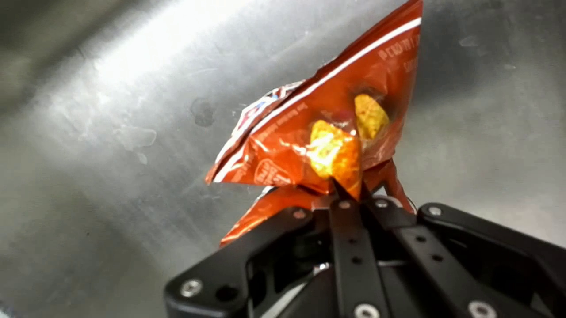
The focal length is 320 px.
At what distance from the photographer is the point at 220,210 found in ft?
0.990

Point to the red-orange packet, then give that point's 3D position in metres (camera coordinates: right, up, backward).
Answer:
(283,150), at (-0.001, 0.002, -0.140)

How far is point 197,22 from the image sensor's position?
22.4 cm

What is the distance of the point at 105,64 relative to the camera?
244 mm

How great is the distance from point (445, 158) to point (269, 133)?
6.88 inches

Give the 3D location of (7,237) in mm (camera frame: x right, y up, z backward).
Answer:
(-183, -54, -212)

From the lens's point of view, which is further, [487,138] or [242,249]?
[487,138]

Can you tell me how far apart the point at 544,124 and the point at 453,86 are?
71 millimetres

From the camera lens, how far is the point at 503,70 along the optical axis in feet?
0.710

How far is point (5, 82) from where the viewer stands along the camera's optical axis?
234 millimetres

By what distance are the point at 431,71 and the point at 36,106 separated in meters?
0.296

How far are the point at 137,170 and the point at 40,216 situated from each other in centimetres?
7.6

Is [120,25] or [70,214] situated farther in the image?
[70,214]

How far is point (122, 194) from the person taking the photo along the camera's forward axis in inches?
11.44

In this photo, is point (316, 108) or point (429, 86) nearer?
point (316, 108)

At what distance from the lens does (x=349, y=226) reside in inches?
4.04

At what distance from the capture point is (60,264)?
234mm

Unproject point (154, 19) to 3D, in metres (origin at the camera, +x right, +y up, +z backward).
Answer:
(-0.092, 0.095, -0.226)
